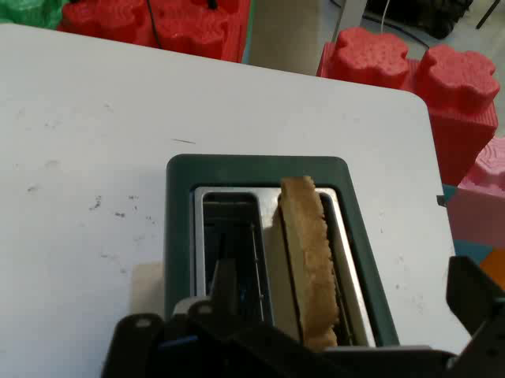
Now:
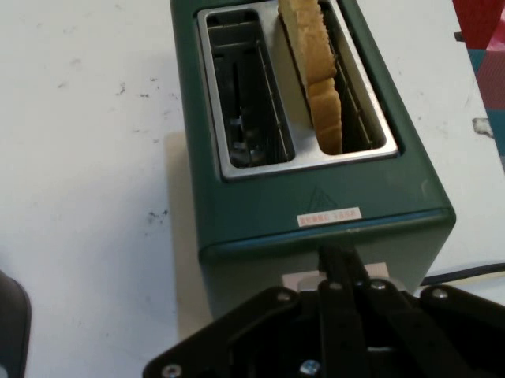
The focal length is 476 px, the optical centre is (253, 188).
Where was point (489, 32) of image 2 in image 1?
[462, 173]
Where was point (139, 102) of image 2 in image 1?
[112, 222]
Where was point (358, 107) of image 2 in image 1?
[351, 332]
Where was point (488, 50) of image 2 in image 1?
[459, 187]
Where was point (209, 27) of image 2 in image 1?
[205, 203]
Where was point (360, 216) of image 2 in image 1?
out of view
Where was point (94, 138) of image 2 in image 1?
[56, 258]
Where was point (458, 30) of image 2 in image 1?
[441, 192]
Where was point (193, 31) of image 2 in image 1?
[188, 210]
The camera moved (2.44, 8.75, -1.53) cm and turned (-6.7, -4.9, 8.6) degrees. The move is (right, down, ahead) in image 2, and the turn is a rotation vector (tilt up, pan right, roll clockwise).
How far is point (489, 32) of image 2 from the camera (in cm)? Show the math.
Match in image 1: (462, 173)
Lens distortion: small
With the camera's turn undone = (462, 173) rotated by (6.7, 4.9, -8.6) degrees = (507, 79)
Shift in y = 79 − 32 = 47 px
Pixels from centre = 79 − 188 = -109 px
Depth = (focal length × move down − pixels from centre × move ahead) ÷ shift = (476 × 8.75 − (-109) × (-1.53)) ÷ 47 = (4165 − 166.77) ÷ 47 = 3998.23 ÷ 47 = 85.1 cm
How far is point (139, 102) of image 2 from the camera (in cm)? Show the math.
Match in image 1: (112, 222)
Lens distortion: small
With the camera's turn undone = (112, 222) rotated by (6.7, 4.9, -8.6) degrees = (158, 184)
Shift in y = 184 − 102 = 82 px
Pixels from centre = 184 − 188 = -4 px
Depth = (focal length × move down − pixels from centre × move ahead) ÷ shift = (476 × 8.75 − (-4) × (-1.53)) ÷ 82 = (4165 − 6.12) ÷ 82 = 4158.88 ÷ 82 = 50.7 cm
